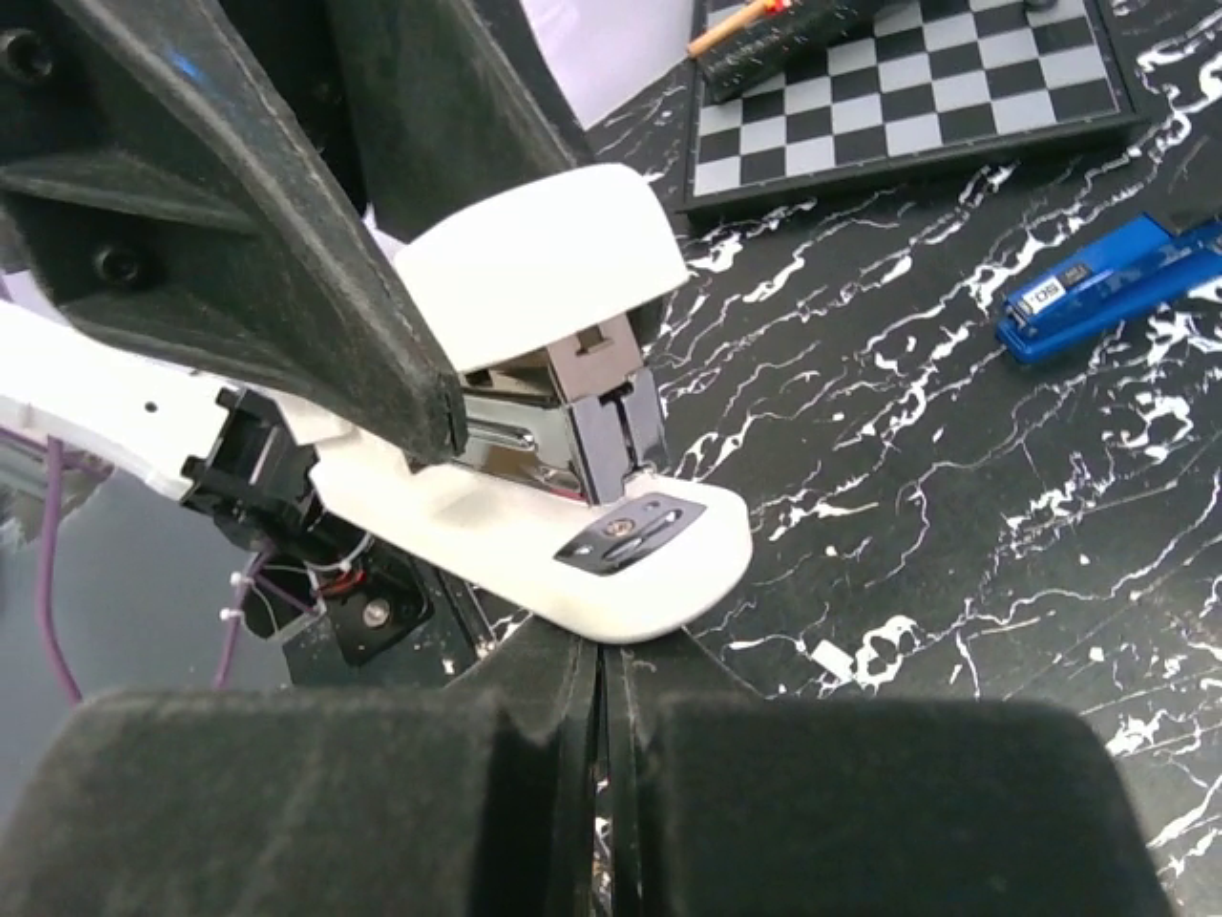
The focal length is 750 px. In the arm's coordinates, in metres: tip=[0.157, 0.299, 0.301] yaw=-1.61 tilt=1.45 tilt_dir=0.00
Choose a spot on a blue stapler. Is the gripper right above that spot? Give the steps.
Blue stapler: at (1142, 266)
Where the gripper would land: (604, 565)
Gap right in the picture ≈ 0.225 m
Gap up in the picture ≈ 0.250 m
Picture right, in the arm's axes = (cos(yaw), sin(yaw)) = (cos(-1.61), sin(-1.61)) = (-0.039, -0.999)
Picture up, in the arm's axes = (-sin(yaw), cos(yaw)) = (0.999, -0.039)
Move = gap right * picture right + gap up * picture up = 0.225 * (-0.039, -0.999) + 0.250 * (0.999, -0.039) = (0.241, -0.235) m
New position = tip + move = (0.157, 0.299) + (0.241, -0.235) = (0.398, 0.064) m
Length of the move = sqrt(0.241^2 + (-0.235)^2) = 0.337 m
Lined up (within 0.02 m)? 0.337 >= 0.02, so no
